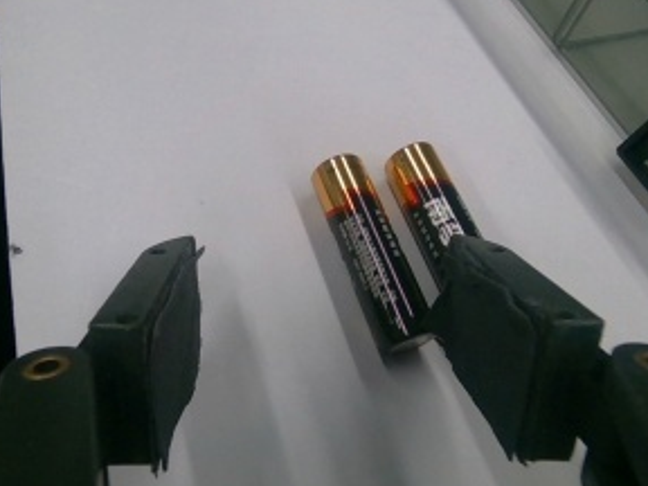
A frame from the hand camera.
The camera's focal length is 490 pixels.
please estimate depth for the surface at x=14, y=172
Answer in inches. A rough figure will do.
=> About 5 in.
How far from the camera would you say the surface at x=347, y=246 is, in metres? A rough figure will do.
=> Its depth is about 0.12 m.
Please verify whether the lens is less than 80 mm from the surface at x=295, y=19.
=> no
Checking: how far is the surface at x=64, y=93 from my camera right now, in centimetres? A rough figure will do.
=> Roughly 14 cm.
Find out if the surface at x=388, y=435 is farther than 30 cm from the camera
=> no
